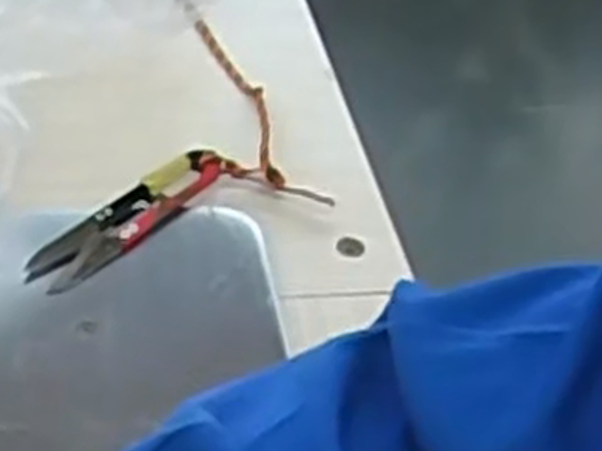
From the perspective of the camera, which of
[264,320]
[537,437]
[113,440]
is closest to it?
[537,437]

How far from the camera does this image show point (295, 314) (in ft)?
1.560

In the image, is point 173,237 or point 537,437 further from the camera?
point 173,237

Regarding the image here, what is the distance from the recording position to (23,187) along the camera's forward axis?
19.59 inches

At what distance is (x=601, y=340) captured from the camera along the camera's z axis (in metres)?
0.311

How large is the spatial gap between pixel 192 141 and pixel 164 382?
0.560 feet

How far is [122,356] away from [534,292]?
6.35 inches

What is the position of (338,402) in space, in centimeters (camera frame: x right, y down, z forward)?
(1.0, 4.9, 33.4)

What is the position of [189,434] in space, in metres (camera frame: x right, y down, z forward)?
(-0.030, 0.056, 0.319)

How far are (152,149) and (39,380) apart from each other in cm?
16.2

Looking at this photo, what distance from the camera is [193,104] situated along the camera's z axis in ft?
1.912

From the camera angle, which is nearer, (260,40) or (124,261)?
(124,261)

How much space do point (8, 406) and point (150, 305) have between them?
7.2 centimetres

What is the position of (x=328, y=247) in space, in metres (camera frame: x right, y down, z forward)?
(0.011, 0.009, 0.505)

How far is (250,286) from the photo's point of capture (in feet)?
1.569

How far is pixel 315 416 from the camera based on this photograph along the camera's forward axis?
333 millimetres

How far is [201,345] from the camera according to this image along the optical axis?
45.2cm

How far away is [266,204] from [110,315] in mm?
99

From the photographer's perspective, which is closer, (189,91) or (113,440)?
(113,440)

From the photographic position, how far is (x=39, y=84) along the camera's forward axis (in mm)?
524

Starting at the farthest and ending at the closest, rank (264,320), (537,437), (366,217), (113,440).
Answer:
(366,217)
(264,320)
(113,440)
(537,437)

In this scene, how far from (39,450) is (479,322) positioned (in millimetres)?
158

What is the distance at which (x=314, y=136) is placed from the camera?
56.5 centimetres
